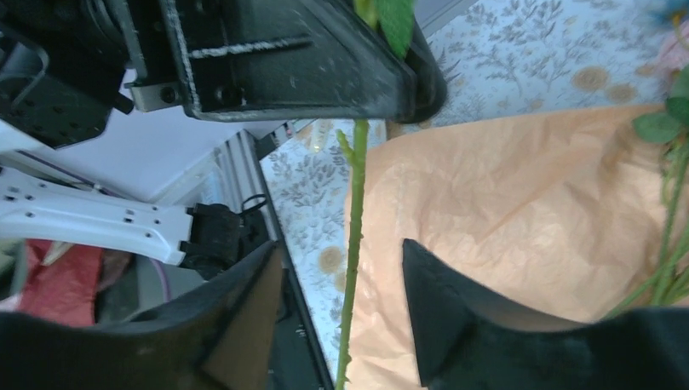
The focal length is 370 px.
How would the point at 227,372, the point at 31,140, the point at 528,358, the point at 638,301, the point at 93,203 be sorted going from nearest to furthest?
the point at 528,358
the point at 227,372
the point at 31,140
the point at 638,301
the point at 93,203

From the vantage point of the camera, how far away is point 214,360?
73 millimetres

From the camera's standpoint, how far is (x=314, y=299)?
0.499 meters

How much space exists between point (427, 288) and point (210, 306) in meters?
0.058

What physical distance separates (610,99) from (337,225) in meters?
0.374

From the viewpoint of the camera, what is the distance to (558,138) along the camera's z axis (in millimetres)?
410

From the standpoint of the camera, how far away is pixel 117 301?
694 millimetres

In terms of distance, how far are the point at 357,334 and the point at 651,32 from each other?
507 millimetres

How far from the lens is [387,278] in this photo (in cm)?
44.5

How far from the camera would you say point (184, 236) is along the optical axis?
434 mm

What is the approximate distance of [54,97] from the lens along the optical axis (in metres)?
0.209

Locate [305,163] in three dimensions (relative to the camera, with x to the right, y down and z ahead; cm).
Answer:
(-6.6, -5.3, 62.3)

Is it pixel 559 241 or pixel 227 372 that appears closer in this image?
pixel 227 372

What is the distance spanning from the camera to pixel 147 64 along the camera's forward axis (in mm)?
134

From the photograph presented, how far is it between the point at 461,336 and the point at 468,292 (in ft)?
0.056

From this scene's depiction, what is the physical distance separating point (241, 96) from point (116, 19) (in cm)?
8.5

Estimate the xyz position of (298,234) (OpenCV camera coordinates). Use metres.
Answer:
(-0.070, 0.061, 0.563)

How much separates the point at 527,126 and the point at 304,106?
0.364 m

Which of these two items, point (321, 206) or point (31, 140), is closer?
point (31, 140)

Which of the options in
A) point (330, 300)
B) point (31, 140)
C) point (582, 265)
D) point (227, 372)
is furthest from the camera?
point (330, 300)

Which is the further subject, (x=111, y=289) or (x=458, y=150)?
(x=111, y=289)

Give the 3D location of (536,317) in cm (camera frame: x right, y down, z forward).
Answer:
(3.7, 2.4, 7.0)

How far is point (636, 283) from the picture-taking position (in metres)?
0.330
